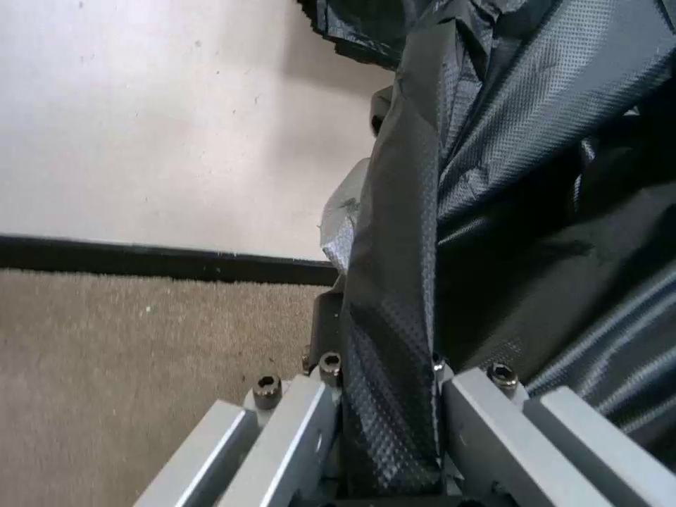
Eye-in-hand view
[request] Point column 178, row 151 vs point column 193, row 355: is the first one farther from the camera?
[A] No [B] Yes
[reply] [A]
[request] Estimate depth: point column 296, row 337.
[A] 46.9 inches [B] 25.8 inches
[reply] [B]
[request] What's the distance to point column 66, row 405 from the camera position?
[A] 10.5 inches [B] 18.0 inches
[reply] [B]
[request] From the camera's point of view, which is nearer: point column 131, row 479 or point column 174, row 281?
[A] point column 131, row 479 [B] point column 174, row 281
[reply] [A]
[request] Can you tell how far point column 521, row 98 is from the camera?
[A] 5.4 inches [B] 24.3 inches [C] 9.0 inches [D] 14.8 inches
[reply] [A]
